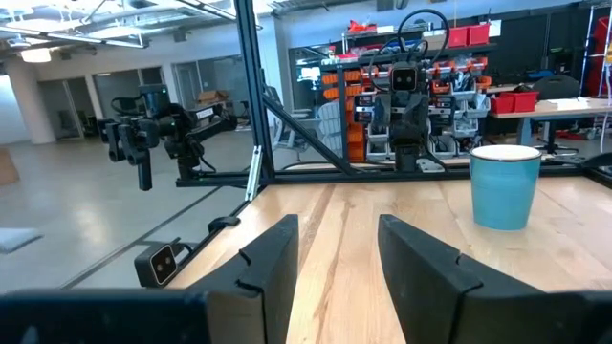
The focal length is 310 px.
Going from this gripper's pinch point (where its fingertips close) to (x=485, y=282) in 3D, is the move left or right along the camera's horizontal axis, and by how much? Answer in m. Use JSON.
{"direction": "right", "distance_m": 0.025}

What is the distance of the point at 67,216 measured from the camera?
3140 millimetres

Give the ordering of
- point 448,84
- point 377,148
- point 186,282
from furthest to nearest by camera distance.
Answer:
point 377,148 → point 448,84 → point 186,282

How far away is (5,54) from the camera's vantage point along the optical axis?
15.898 ft

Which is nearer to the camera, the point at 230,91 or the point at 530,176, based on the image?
the point at 530,176

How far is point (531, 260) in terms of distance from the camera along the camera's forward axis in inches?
15.68

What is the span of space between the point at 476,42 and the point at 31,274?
3475 millimetres

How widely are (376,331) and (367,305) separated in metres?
0.039

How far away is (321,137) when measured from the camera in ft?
9.393

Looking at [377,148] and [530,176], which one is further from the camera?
[377,148]

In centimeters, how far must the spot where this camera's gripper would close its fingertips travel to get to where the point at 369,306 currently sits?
27.8

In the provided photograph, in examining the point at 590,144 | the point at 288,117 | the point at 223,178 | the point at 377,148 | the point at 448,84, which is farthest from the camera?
the point at 590,144

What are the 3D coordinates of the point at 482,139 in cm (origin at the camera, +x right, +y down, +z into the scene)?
(121.1, -23.9, 212.2)

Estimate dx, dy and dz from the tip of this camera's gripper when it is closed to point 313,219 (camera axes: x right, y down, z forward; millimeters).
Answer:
(1, 68, 477)

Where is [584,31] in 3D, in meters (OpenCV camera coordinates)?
(3.192, -1.641, 3.528)

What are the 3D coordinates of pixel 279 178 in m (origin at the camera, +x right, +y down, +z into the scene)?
(-0.072, 0.012, 0.809)

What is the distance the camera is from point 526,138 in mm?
2248

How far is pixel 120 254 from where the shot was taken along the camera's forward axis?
2320mm

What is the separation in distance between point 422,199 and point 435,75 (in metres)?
1.742

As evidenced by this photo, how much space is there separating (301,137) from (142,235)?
91.81 inches

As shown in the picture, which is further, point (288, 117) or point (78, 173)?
point (78, 173)

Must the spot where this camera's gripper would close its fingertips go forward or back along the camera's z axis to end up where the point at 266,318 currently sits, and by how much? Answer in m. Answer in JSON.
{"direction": "back", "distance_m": 0.048}

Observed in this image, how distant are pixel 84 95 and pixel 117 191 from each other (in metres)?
2.477

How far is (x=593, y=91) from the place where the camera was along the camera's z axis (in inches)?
139.00

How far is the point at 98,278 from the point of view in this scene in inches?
80.98

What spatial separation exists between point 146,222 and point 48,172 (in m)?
3.423

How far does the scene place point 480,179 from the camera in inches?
18.62
